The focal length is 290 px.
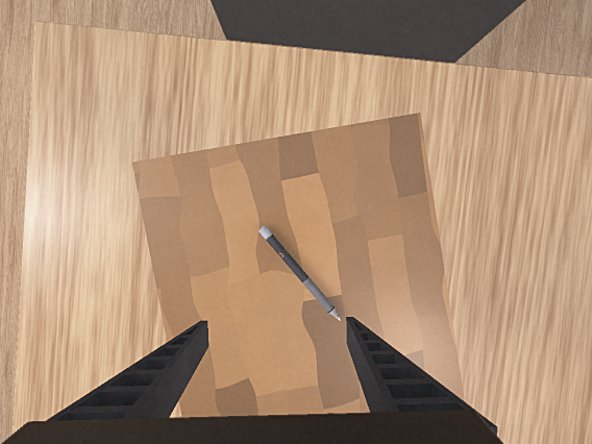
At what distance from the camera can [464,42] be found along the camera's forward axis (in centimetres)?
73.0

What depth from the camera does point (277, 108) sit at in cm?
24.1

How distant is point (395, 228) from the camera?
0.248 metres

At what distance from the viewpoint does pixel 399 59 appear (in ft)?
0.786

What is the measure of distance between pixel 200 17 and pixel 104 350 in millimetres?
1227

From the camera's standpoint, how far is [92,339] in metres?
0.252

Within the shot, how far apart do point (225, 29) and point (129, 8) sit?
60.0 cm

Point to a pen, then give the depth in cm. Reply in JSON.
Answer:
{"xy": [298, 271], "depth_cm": 24.2}

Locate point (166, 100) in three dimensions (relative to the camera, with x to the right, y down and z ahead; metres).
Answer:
(-0.108, -0.101, 0.240)

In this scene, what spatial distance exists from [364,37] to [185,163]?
720 mm

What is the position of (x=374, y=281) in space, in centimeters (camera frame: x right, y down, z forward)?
(6.8, 5.1, 25.1)

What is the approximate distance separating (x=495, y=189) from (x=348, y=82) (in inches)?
6.07

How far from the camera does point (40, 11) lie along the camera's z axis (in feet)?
3.537

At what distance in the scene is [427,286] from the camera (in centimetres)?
25.1

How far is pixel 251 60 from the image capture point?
0.783 ft
